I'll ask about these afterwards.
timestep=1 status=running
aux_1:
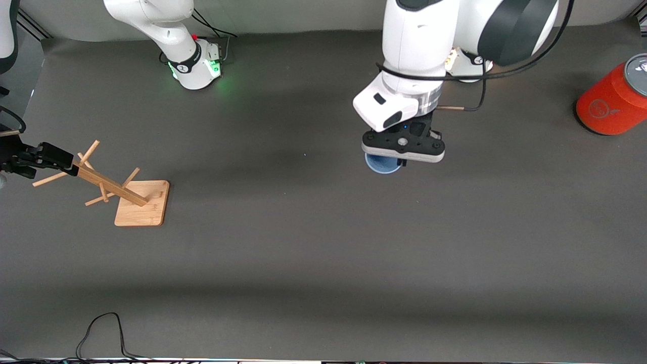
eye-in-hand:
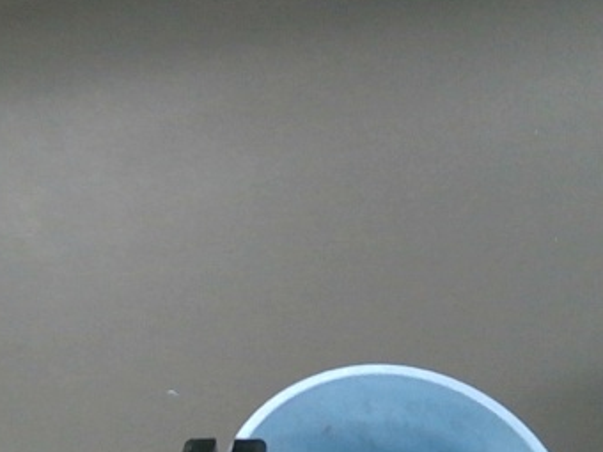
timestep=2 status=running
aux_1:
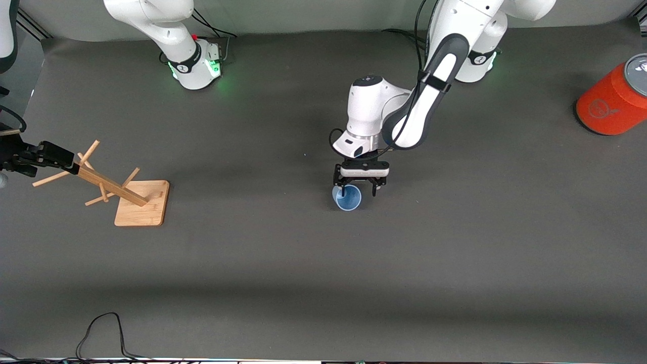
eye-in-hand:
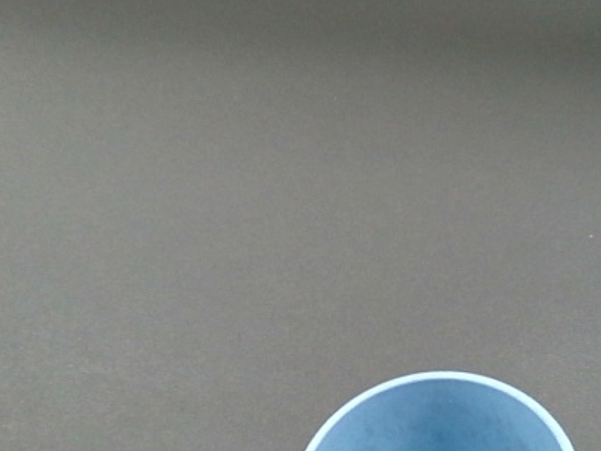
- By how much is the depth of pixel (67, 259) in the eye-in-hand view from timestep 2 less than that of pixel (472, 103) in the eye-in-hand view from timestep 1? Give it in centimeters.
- 26.2 centimeters
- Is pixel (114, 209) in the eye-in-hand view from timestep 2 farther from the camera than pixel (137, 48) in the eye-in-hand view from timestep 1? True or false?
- false
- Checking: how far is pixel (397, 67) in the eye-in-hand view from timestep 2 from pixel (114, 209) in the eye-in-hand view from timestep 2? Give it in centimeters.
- 18.1 centimeters
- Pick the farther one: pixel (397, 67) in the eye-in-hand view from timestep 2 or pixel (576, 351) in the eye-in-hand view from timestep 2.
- pixel (397, 67) in the eye-in-hand view from timestep 2
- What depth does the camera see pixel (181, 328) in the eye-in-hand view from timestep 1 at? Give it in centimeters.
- 57.0 centimeters
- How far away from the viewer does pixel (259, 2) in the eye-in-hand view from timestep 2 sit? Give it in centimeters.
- 38.6 centimeters
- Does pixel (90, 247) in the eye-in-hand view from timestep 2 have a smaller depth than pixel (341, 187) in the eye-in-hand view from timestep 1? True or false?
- true
